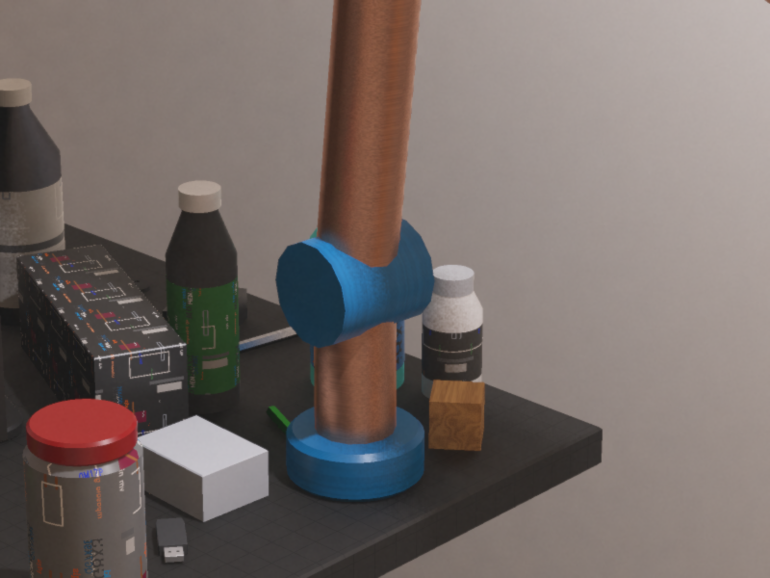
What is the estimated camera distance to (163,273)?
2078mm

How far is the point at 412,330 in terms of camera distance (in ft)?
7.425

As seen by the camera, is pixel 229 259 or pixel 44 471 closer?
pixel 44 471

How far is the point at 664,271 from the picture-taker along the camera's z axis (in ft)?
6.693

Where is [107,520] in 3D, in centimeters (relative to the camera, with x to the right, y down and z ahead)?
(-16.4, 13.7, 151.3)

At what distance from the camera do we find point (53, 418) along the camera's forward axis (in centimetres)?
152.6

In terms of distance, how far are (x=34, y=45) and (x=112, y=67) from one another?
117 millimetres

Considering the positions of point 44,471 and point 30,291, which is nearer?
point 44,471

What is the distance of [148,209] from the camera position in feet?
8.115

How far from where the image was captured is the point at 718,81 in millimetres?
1949

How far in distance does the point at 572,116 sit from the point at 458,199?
15.9 centimetres

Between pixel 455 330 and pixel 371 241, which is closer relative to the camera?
pixel 371 241

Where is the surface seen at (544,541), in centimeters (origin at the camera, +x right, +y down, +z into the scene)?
(13.8, 22.0, 222.2)

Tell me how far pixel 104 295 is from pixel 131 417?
324 millimetres

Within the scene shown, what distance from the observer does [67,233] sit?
84.99 inches

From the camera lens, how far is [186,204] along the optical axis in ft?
5.854

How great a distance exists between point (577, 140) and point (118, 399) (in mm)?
499

